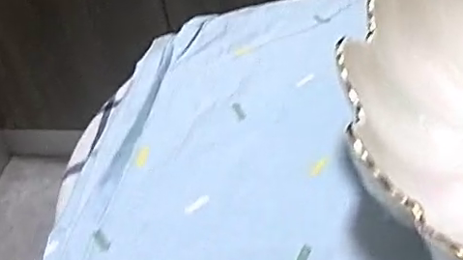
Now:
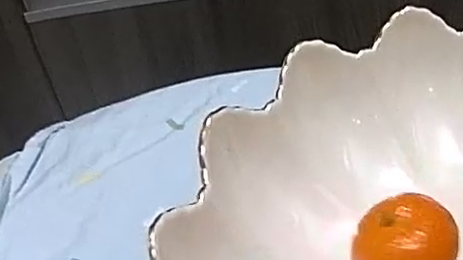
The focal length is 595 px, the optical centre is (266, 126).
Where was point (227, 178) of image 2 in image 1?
[386, 37]
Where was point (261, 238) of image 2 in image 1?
[409, 83]
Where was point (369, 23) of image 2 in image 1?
out of view
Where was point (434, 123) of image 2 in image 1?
out of view
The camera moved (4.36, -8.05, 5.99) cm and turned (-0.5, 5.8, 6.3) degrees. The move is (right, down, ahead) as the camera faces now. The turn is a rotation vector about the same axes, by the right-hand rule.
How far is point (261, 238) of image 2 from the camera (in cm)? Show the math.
Match in image 1: (409, 83)
Lens distortion: small
With the camera's turn undone = (409, 83) rotated by (0.5, -5.8, -6.3) degrees = (341, 67)
Shift in y = 67 - 238 = -171 px
Pixels from centre = 67 - 126 = -59 px
Depth = (focal length × move down - pixels from centre × move ahead) / shift = (595 × (-8.05) - (-59) × 5.99) / (-171) = (-4789.75 - (-353.41)) / (-171) = -4436.34 / (-171) = 25.9 cm
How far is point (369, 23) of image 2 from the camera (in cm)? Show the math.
Match in image 1: out of view, so can't triangulate
Estimated depth ≈ 67.7 cm
